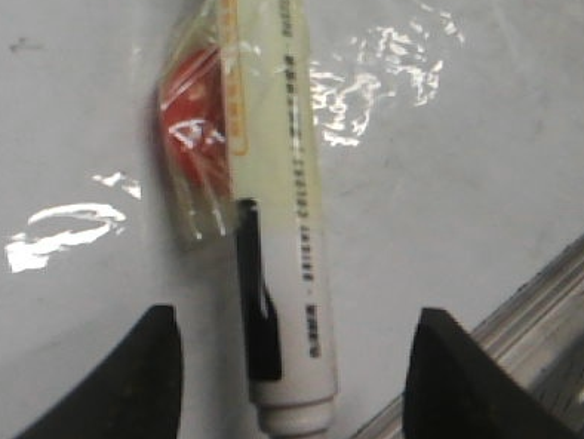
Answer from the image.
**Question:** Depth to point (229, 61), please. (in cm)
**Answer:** about 12.1 cm

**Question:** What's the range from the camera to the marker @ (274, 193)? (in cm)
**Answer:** about 11.9 cm

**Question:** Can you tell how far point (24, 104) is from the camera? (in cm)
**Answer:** about 12.4 cm

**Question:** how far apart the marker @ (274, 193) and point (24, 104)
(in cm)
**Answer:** about 4.6 cm

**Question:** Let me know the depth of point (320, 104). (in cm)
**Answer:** about 15.8 cm

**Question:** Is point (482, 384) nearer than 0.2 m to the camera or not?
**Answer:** yes

